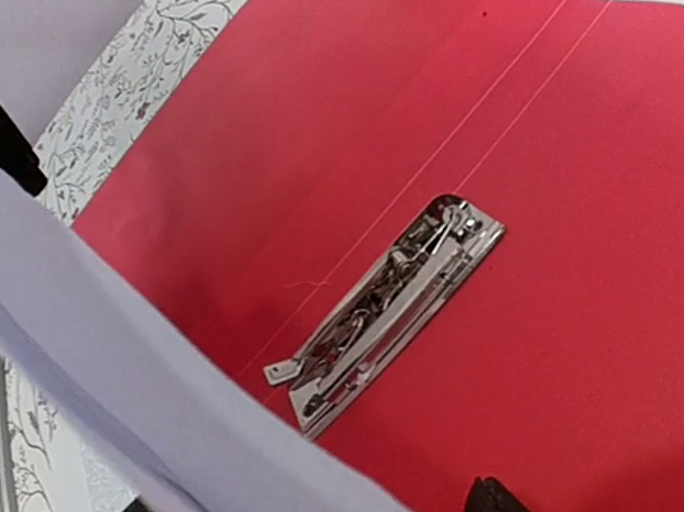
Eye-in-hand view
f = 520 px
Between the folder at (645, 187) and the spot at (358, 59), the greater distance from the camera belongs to the spot at (358, 59).
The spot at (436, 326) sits one hundred seventy-four millimetres from the camera.
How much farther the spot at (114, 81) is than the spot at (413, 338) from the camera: two hundred ninety-two millimetres.
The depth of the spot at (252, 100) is two hundred ninety-three millimetres.
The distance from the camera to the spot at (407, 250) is one hundred ninety millimetres.
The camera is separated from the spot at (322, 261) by two hundred fourteen millimetres.
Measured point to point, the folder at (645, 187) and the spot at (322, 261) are one hundred twenty-eight millimetres apart.
